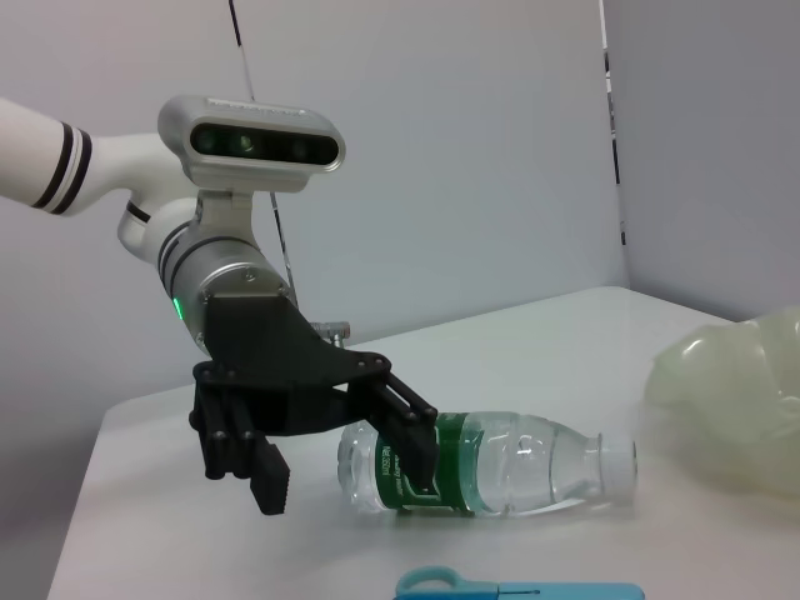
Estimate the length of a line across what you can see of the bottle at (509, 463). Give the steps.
Physical size ≈ 17.8 cm
Edges: (339, 463), (635, 463)
Apparent size = 635 - 339 = 296 px
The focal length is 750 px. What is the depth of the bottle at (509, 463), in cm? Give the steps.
Distance = focal length * physical size / apparent size = 750 * 17.8 / 296 = 45.1 cm
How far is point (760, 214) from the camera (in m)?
0.683
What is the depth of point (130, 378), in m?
0.838
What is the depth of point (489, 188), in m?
0.878
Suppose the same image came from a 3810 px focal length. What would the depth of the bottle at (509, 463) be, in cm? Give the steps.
Distance = focal length * physical size / apparent size = 3810 * 17.8 / 296 = 229.1 cm
